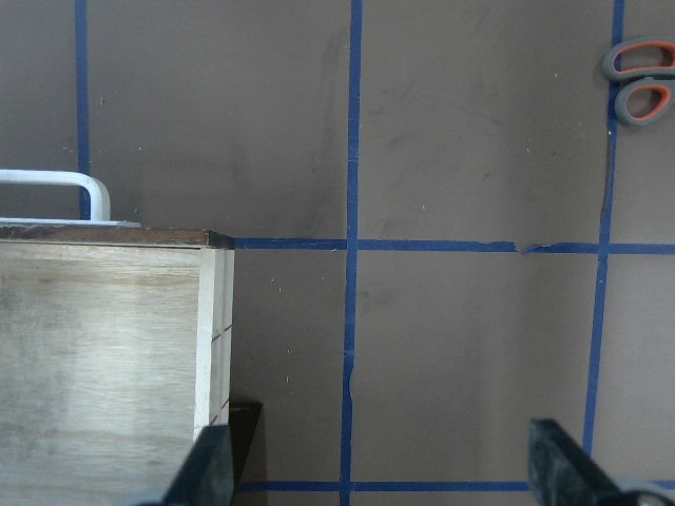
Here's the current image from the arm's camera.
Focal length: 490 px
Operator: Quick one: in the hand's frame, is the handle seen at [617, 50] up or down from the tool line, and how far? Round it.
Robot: up by 21 centimeters
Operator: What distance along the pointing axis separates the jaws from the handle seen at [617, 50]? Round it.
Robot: about 30 centimeters
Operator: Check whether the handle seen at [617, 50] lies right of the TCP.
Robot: yes
